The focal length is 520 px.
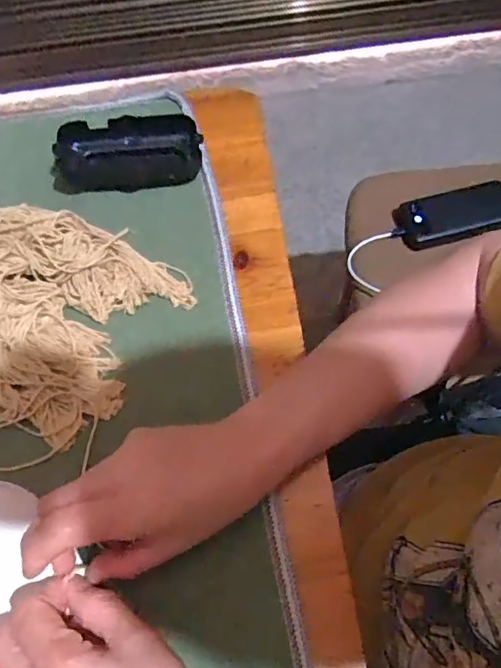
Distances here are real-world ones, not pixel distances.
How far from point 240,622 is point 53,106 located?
1654 millimetres

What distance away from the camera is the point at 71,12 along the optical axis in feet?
4.641

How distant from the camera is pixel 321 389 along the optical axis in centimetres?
32.8

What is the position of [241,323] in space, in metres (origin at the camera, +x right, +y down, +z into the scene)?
(-0.007, -0.006, 0.385)

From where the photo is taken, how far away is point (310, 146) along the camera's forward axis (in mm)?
1537

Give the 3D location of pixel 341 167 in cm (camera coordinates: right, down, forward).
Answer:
(24.8, -44.5, 151.7)

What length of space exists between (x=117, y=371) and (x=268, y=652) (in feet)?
0.676

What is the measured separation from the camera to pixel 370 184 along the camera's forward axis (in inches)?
33.07

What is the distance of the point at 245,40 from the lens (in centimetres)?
157.3

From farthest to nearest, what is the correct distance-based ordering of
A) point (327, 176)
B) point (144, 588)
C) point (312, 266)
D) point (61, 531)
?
point (327, 176) → point (312, 266) → point (144, 588) → point (61, 531)

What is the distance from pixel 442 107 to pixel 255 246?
4.191ft

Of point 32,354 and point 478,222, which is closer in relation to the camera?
point 32,354

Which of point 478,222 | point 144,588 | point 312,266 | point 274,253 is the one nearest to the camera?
point 144,588

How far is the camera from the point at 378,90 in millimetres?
1574

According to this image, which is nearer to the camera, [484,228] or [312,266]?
[484,228]

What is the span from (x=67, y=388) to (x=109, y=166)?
19.3 cm

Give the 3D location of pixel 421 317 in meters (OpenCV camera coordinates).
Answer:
(0.111, -0.009, 0.345)

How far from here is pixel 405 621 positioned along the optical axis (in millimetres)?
314

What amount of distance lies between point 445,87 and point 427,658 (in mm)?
1510

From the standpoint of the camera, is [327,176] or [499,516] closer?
[499,516]

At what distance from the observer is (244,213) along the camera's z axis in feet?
1.443

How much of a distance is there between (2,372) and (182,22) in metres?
1.407

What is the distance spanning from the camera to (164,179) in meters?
0.440
